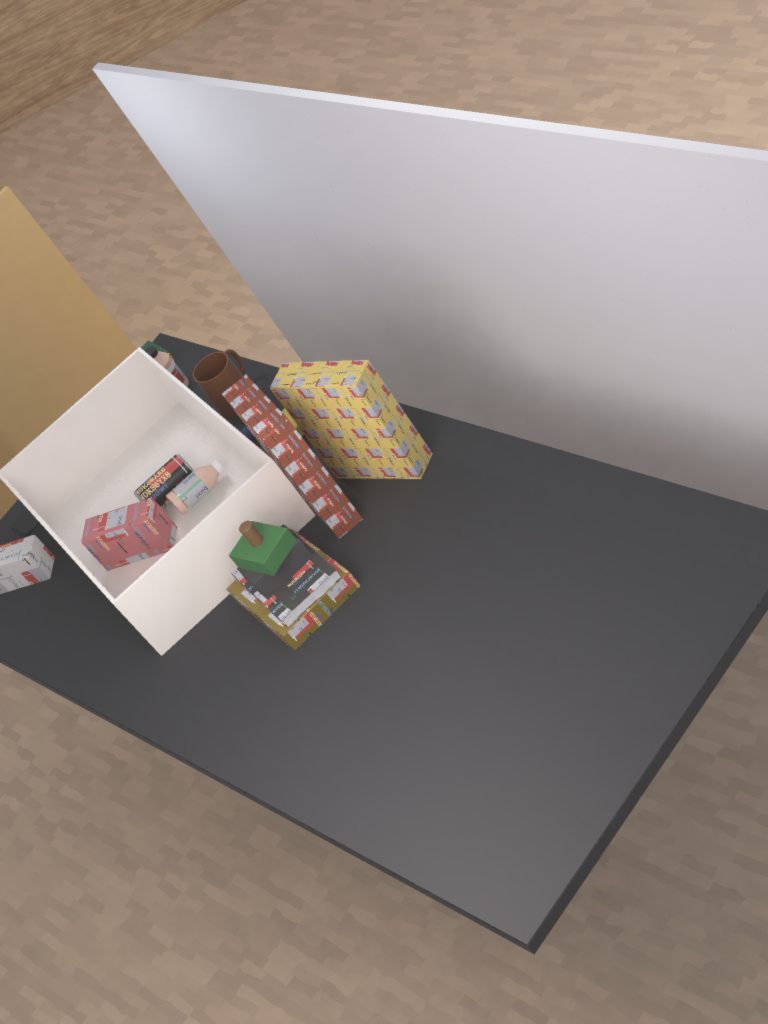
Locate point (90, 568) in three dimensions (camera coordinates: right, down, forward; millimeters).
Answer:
(-601, 116, 3912)

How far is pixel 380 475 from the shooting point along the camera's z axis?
3665 mm

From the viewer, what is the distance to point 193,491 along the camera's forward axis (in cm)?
385.1

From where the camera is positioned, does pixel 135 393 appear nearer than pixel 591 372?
No

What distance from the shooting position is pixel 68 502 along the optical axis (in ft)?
13.424

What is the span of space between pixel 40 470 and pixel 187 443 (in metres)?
0.315

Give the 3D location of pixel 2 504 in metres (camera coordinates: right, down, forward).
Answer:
(-1.004, -0.020, 5.027)

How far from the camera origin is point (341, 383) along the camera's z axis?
3.466 m

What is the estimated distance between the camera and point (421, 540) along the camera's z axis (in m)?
3.513

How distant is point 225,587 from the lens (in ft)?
11.991

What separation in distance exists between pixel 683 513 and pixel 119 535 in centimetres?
117.0

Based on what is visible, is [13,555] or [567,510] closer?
[567,510]

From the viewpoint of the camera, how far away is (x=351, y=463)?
3669 millimetres

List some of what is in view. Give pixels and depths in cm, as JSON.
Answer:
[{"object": "bottle", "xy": [195, 487], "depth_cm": 385.1}, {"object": "box", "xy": [129, 534], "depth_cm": 379.3}]

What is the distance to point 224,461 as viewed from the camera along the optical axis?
3.930 metres

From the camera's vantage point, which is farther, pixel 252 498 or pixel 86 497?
pixel 86 497

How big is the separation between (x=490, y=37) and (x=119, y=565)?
278.4 cm

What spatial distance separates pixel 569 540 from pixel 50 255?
2.119 metres
